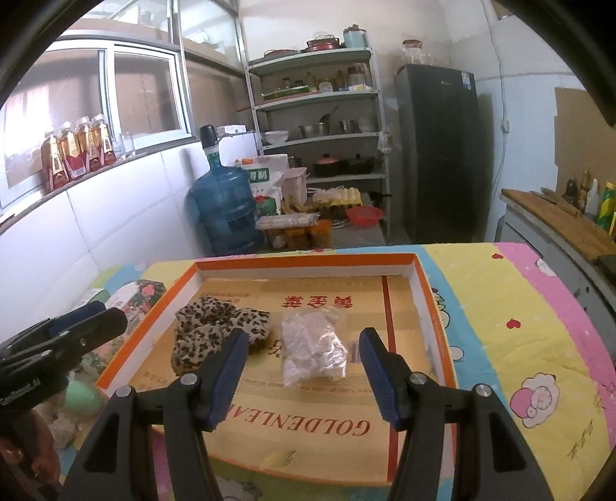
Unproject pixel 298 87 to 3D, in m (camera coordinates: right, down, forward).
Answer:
(-0.052, -1.395, 1.425)

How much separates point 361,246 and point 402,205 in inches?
55.90

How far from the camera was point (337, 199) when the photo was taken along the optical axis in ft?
4.334

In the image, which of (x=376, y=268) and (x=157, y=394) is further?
(x=376, y=268)

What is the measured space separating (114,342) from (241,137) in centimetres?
164.3

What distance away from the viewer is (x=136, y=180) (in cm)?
61.1

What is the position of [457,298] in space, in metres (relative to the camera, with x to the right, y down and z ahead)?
(0.170, 0.033, 0.224)

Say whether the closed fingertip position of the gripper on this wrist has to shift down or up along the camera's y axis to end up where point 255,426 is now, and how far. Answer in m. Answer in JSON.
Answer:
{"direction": "down", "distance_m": 0.082}

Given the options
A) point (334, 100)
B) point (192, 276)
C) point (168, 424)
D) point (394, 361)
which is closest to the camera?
point (168, 424)

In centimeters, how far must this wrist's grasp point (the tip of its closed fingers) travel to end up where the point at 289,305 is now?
13.2

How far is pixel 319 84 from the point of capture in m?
1.580

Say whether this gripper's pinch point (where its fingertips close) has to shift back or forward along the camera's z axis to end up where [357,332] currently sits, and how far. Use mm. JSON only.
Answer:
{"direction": "forward", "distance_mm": 81}

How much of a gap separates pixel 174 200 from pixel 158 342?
2.582 ft

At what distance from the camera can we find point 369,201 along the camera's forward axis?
1373mm

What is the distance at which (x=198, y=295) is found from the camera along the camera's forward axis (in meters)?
0.305

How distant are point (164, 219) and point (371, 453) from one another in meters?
0.932

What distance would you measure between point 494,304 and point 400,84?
6.475 feet

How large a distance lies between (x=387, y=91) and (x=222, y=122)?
4.670ft

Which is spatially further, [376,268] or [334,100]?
[334,100]

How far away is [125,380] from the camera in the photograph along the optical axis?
175 mm

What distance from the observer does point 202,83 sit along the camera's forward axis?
110.6 cm

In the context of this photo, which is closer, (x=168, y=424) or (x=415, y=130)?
(x=168, y=424)

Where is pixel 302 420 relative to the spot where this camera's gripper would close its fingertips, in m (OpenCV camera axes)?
(-0.003, 0.074, 0.017)

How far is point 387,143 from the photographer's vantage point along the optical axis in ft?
5.016

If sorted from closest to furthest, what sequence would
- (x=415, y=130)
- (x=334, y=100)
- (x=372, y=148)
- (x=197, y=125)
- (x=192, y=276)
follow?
1. (x=192, y=276)
2. (x=197, y=125)
3. (x=415, y=130)
4. (x=334, y=100)
5. (x=372, y=148)

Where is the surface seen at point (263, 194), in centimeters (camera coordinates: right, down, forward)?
(-23.2, -41.3, 125.2)

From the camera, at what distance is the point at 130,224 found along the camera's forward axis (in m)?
0.603
